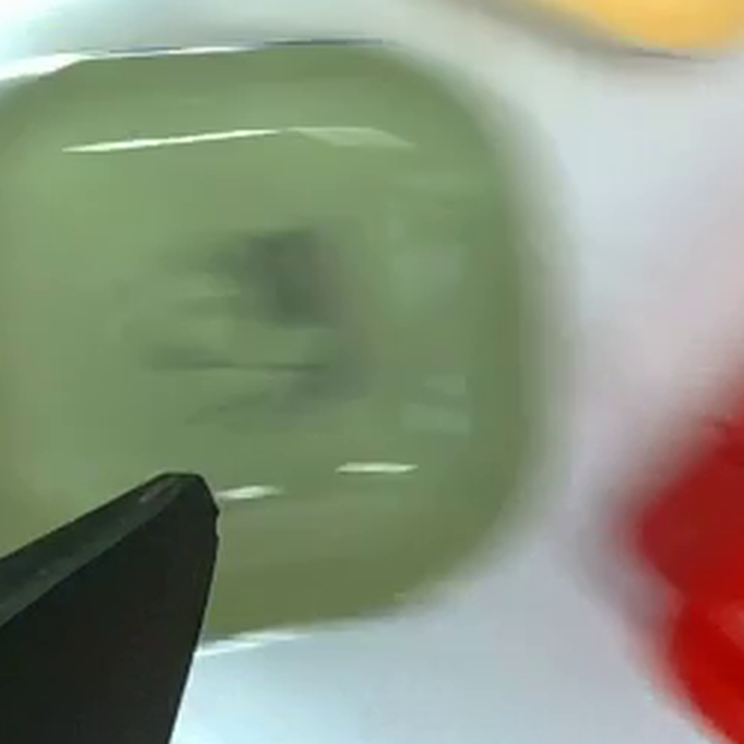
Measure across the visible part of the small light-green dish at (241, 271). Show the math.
Actual span ≈ 13.9 cm
Opposite edges: (216, 52), (251, 629)
Span in pixels = √((251 − 216)² + (629 − 52)²) = 578 px
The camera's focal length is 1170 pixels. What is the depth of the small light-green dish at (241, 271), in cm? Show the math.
Depth = focal length × actual span / span in pixels = 1170 × 13.9 / 578 = 28.1 cm
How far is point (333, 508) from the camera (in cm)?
30.7
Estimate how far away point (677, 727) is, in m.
0.38
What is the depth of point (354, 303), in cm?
29.8
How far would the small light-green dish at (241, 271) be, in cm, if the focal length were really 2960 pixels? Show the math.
Depth = focal length × actual span / span in pixels = 2960 × 13.9 / 578 = 71.2 cm
